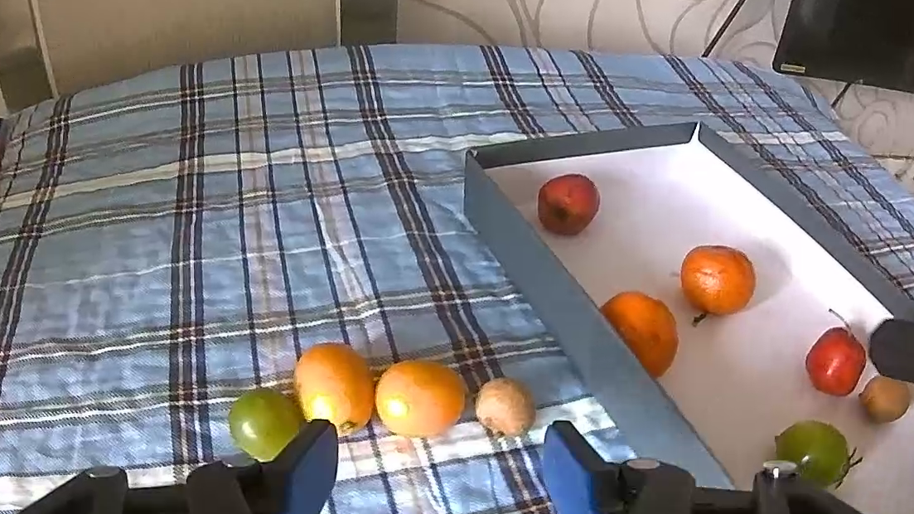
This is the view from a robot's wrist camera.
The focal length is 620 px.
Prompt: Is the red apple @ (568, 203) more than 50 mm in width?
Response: No

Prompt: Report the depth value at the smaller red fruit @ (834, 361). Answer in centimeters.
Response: 24.7 cm

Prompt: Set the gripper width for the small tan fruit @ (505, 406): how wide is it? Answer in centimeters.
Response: 2.3 cm

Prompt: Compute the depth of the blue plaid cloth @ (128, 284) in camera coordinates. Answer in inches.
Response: 11.5 in

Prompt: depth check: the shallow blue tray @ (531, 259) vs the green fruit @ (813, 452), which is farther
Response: The shallow blue tray

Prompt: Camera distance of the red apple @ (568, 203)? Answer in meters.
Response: 0.320 m

